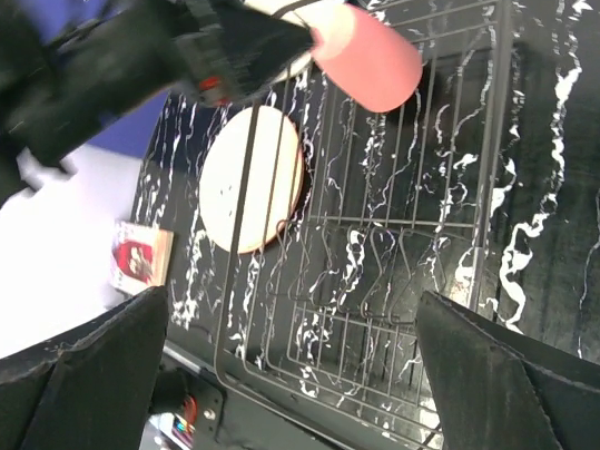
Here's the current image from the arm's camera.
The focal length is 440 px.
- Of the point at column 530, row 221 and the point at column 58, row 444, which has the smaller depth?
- the point at column 58, row 444
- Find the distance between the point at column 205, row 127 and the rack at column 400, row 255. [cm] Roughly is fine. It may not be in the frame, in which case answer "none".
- 42 cm
